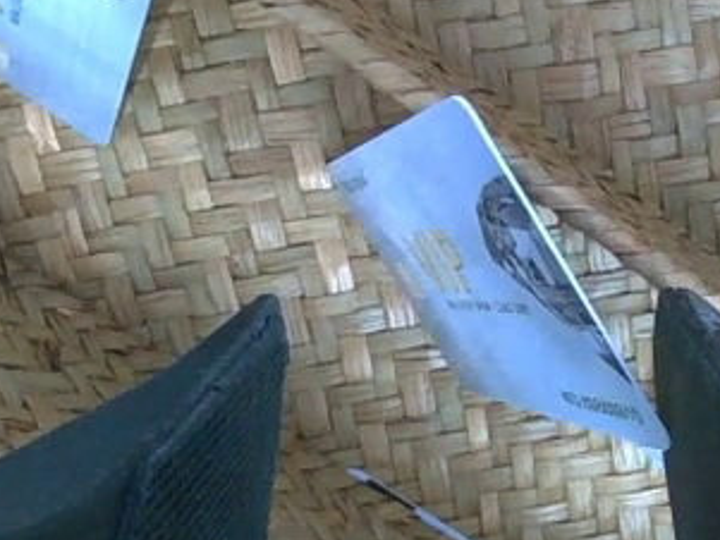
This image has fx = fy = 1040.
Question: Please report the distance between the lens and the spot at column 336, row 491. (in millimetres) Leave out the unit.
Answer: 237

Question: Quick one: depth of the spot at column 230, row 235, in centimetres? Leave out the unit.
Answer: 23.0

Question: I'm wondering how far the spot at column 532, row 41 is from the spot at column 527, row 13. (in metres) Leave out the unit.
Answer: 0.006

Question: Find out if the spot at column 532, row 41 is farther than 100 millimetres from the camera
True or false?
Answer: true

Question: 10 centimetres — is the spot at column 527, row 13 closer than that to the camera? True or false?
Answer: false

